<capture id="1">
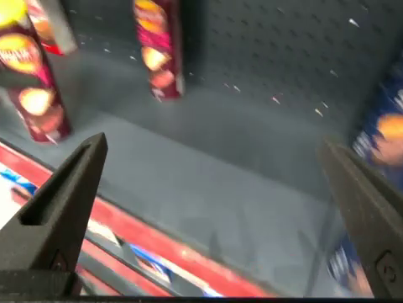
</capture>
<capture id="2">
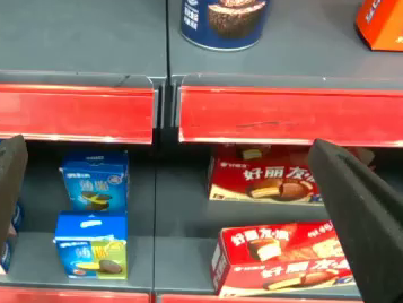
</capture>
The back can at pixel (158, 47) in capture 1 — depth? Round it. About 17 inches.
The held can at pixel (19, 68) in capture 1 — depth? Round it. About 14 inches.
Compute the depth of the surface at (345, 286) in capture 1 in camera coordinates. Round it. About 12 inches.
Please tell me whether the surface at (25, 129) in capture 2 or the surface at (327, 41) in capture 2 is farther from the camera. The surface at (327, 41) in capture 2.
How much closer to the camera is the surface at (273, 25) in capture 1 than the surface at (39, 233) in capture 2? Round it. 6 inches.
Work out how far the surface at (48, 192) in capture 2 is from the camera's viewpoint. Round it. About 24 inches.
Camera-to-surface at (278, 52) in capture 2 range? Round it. About 12 inches.
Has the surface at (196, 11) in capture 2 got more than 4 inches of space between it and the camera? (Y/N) Y.
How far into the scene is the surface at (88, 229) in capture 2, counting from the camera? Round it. About 18 inches.
